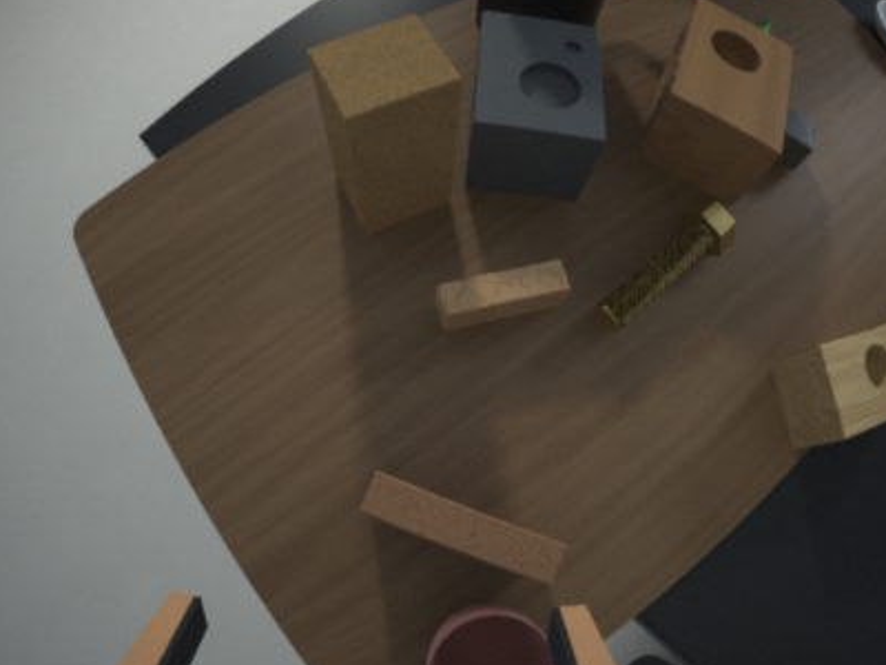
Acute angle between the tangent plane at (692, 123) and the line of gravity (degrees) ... 0
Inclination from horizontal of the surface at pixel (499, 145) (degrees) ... 90
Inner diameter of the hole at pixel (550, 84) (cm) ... 3
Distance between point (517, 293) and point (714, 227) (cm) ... 11
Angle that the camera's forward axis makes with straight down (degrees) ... 17
